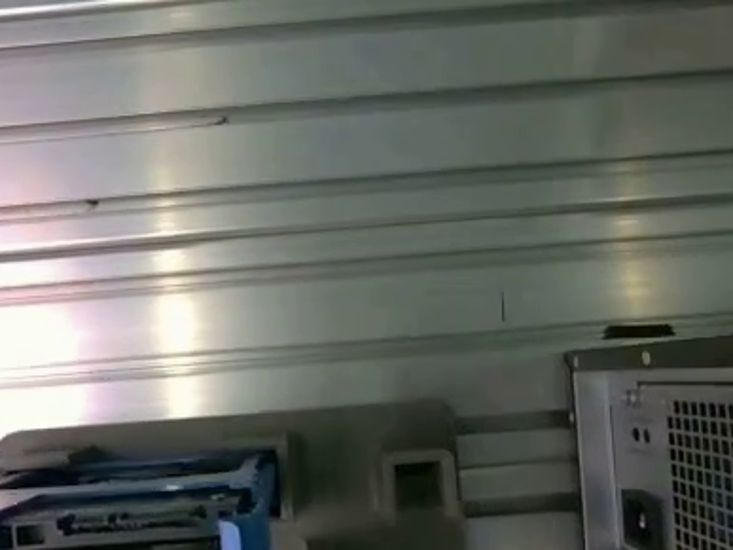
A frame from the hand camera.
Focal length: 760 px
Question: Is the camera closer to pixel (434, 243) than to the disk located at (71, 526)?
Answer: no

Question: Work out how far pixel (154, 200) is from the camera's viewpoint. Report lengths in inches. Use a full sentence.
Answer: The z-distance from the camera to pixel (154, 200) is 14.4 inches.

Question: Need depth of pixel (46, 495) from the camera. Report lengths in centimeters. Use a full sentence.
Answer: Pixel (46, 495) lies at roughly 22.5 centimeters from the camera.

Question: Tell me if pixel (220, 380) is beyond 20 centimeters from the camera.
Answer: yes

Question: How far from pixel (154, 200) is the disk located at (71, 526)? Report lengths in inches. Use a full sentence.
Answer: In the real scene, the disk located at (71, 526) and pixel (154, 200) are separated by 7.9 inches, point to point.

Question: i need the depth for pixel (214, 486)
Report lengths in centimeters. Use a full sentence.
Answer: The distance from the camera to pixel (214, 486) is 23.1 centimeters.

